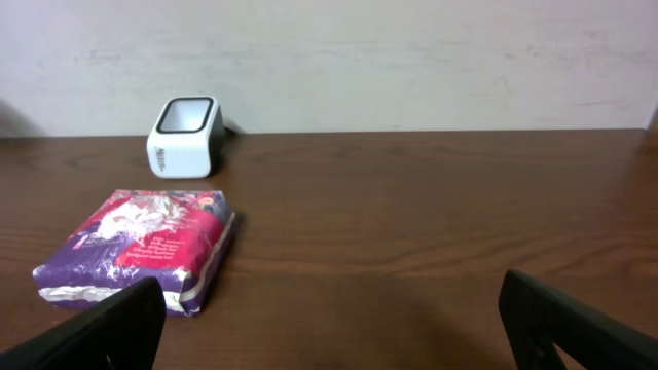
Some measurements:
Input: Operator check: the snack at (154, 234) left or right of TCP?
Output: The snack? left.
